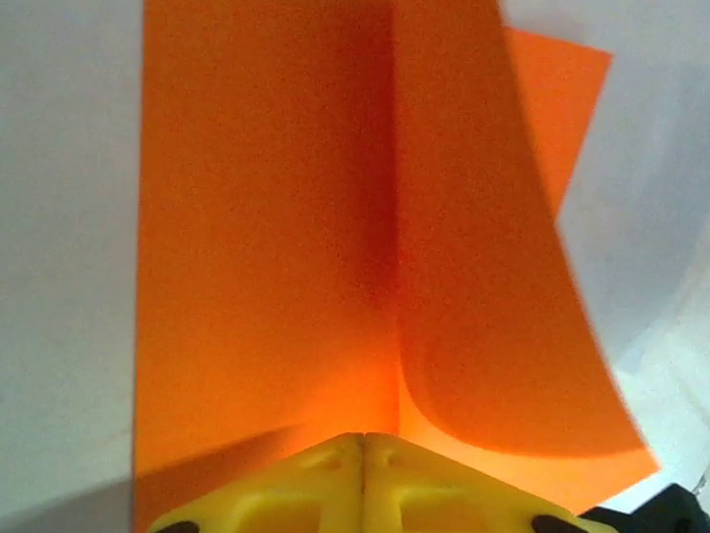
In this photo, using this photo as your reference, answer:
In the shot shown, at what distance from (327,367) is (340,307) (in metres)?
0.012

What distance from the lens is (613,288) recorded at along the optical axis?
7.45 inches

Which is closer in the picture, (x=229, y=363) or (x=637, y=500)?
(x=229, y=363)

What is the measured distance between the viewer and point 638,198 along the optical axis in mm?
173

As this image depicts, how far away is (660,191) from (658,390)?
0.163 m

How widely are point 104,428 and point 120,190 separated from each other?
3.5cm

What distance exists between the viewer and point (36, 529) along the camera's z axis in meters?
0.074

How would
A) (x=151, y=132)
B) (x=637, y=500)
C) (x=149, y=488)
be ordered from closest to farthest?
(x=151, y=132)
(x=149, y=488)
(x=637, y=500)

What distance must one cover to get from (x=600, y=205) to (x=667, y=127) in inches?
1.54

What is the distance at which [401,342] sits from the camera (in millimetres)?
107

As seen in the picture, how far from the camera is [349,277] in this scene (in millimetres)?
96

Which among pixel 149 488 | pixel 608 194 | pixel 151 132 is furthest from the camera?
pixel 608 194

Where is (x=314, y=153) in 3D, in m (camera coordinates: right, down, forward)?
(-0.006, -0.017, 0.081)

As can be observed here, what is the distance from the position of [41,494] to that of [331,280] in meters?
0.053

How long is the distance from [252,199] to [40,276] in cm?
2.9

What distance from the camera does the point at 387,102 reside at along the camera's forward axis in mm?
86

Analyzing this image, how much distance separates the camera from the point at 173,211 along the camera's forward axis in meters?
0.070

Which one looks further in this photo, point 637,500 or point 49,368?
point 637,500

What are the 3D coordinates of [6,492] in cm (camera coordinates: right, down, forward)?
(-4.5, 2.9, 6.9)

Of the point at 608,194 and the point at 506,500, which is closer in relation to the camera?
the point at 506,500

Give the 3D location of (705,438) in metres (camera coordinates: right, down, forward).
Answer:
(0.331, 0.162, 0.501)

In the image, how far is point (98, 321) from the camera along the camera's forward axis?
0.069m

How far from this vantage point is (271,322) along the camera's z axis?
8.8 centimetres
